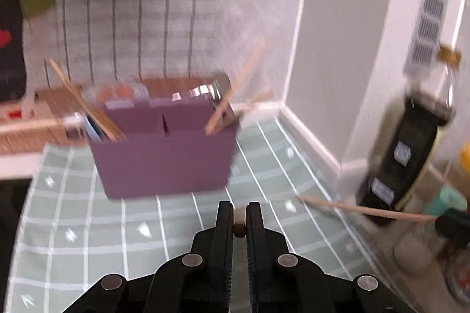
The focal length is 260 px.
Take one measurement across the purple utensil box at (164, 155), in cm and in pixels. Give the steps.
Physical span: about 13.1 cm
Opposite edges: (159, 99), (169, 194)
Apparent span = sqrt((169 - 159)^2 + (194 - 99)^2) = 96 px
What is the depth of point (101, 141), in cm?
26.6
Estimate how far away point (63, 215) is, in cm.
28.0
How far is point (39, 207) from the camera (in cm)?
27.4
